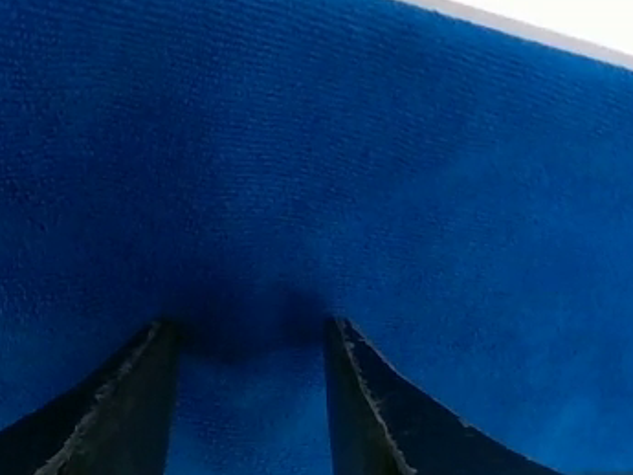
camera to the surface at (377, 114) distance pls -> 135 mm
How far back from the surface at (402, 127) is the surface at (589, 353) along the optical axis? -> 53 mm
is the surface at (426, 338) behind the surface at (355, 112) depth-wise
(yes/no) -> Yes
